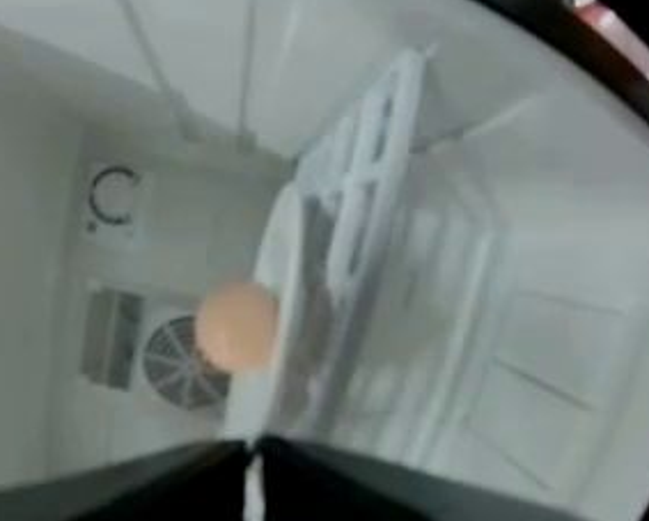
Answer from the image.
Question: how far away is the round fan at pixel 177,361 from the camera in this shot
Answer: The distance between the lens and the round fan at pixel 177,361 is 24.8 centimetres.

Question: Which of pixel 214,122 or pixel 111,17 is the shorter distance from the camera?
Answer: Between pixel 214,122 and pixel 111,17, the lens is nearest to pixel 111,17.

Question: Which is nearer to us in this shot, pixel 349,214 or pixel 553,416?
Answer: Of pixel 553,416 and pixel 349,214, the one nearer the lens is pixel 349,214.

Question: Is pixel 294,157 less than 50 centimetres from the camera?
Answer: Yes.

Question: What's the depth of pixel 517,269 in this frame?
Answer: From where the picture was taken, pixel 517,269 is about 29.0 centimetres away.

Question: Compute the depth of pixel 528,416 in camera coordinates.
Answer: Pixel 528,416 has a depth from the camera of 23.8 centimetres.

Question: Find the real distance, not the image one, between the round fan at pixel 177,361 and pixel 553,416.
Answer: Going straight from the round fan at pixel 177,361 to pixel 553,416 covers 28.2 centimetres.

